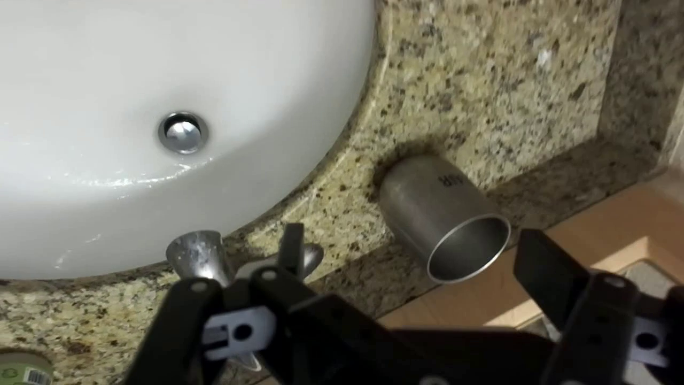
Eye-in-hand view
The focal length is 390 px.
how long is the silver cup @ (447, 223) actually, not in the image Answer: Approx. 12.3 centimeters
What's the minimum gripper opening that fits around the silver cup @ (447, 223)? Answer: Approx. 7.8 centimeters
ok so the round metal drain plug @ (184, 132) and the silver cup @ (447, 223), which one is further away from the camera in this shot Answer: The round metal drain plug
